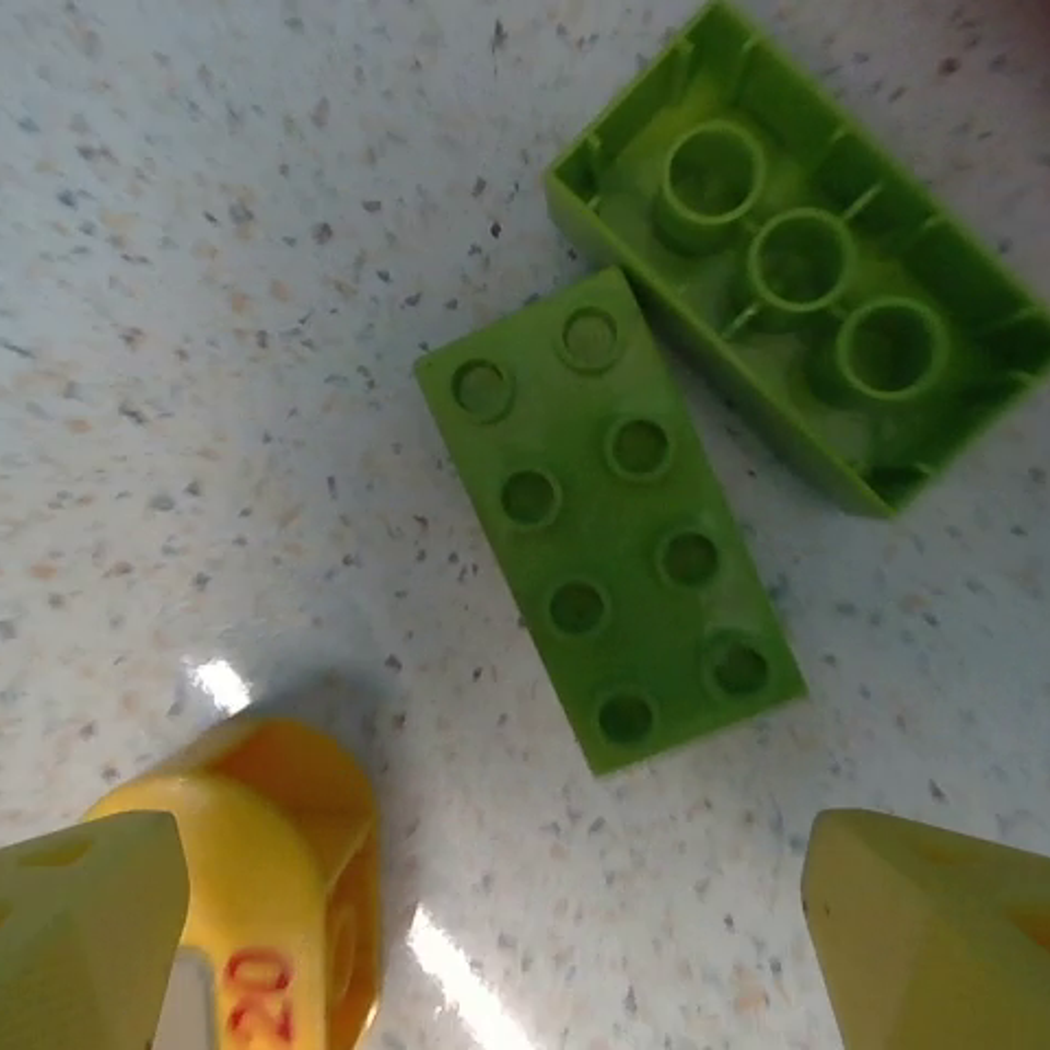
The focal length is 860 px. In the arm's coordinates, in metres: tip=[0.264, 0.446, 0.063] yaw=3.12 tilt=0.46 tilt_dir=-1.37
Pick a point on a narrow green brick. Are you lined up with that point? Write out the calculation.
Narrow green brick: pixel (556, 405)
Going straight down, the gripper lands at: (522, 746)
Error right in the image ≈ 0.006 m
Error up in the image ≈ 0.052 m
Image right, in the arm's axes = (cos(yaw), sin(yaw)) = (cos(3.12), sin(3.12)) = (-1.000, 0.022)
Image up, in the arm's axes = (-sin(yaw), cos(yaw)) = (-0.022, -1.000)
Move = error right · image right + error up · image up = 0.006 · (-1.000, 0.022) + 0.052 · (-0.022, -1.000) = (-0.007, -0.052) m
Goal = tip + move = (0.264, 0.446) + (-0.007, -0.052) = (0.257, 0.394) m
Distance to move = √((-0.007)² + (-0.052)²) = 0.052 m
Lined up (within 0.02 m)? 0.052 ≥ 0.02, so no
